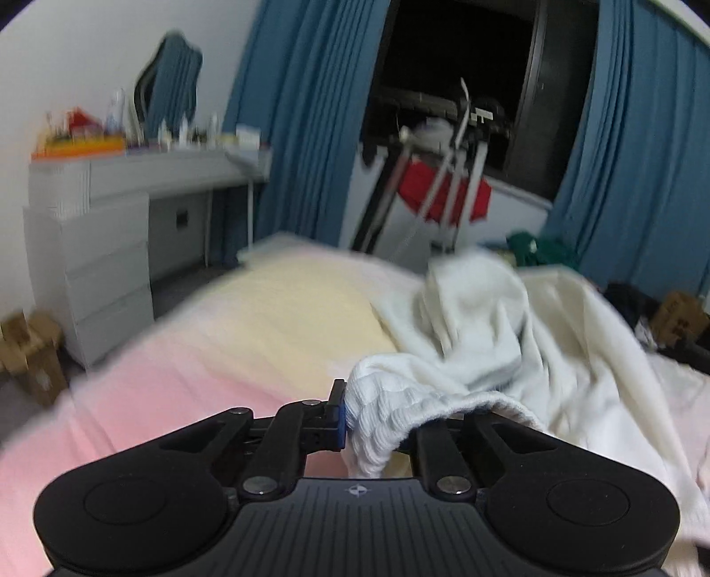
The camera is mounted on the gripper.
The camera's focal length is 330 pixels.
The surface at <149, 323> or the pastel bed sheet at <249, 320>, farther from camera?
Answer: The surface at <149, 323>.
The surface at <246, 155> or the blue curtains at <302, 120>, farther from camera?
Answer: The blue curtains at <302, 120>.
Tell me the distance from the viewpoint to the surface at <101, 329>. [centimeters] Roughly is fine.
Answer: 88 cm.
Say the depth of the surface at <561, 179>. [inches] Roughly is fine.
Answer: 61 in.
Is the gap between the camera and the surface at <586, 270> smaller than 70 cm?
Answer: No.
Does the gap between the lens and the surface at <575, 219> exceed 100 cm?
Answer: Yes.
